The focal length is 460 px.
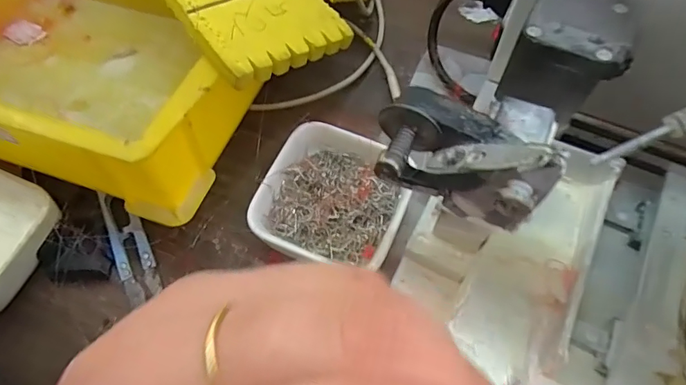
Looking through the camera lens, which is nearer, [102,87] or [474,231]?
[474,231]

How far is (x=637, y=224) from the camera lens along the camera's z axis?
252 mm

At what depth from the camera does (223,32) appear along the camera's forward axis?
0.23m

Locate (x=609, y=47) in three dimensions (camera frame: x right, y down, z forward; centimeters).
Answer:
(11.7, -6.4, 20.3)

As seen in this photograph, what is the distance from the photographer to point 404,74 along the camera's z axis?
0.34 meters

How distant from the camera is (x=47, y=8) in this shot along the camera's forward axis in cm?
37.4

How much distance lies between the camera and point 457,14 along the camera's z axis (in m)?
0.36

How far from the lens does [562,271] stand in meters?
0.23

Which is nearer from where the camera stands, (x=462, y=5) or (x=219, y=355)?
(x=219, y=355)

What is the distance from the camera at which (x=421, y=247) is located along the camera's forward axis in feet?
0.81

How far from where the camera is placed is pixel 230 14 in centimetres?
23.6

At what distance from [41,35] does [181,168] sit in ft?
0.68

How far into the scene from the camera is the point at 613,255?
0.25 meters

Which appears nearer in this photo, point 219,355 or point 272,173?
point 219,355

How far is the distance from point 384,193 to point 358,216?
0.02m

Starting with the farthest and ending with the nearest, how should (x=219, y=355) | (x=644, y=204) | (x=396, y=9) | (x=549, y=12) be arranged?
(x=396, y=9) → (x=644, y=204) → (x=549, y=12) → (x=219, y=355)

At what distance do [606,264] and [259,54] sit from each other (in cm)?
21.5

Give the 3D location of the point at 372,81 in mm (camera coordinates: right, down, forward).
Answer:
(22, -82, 340)

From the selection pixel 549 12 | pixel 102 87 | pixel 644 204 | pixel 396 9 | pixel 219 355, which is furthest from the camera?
pixel 396 9

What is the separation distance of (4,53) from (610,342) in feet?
1.46

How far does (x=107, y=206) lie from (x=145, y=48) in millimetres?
127

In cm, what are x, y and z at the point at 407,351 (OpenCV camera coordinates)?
(1.2, 2.9, 8.2)
